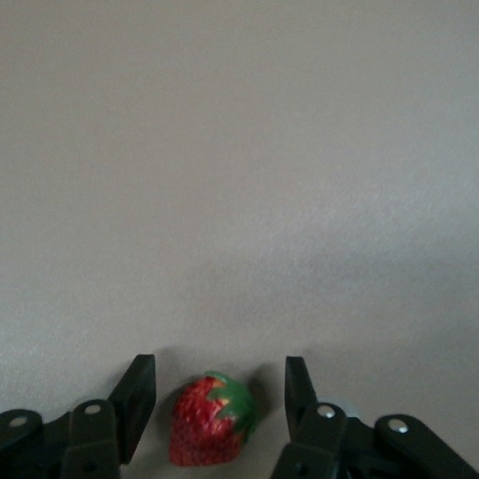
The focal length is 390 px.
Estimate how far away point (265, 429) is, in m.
0.163
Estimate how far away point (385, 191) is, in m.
0.193
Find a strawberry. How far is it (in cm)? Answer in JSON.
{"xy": [215, 413], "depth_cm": 14.3}
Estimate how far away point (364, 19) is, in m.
0.213
